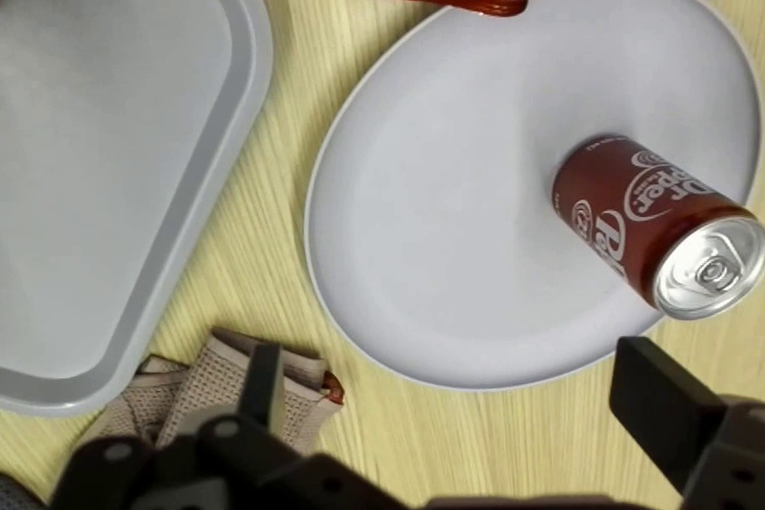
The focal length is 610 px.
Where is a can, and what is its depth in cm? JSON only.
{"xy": [680, 240], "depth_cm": 26.2}
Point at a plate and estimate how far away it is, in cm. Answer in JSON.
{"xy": [471, 295], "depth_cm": 39.6}
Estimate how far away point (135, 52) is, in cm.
29.2
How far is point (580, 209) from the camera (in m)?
0.32
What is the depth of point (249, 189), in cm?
34.2
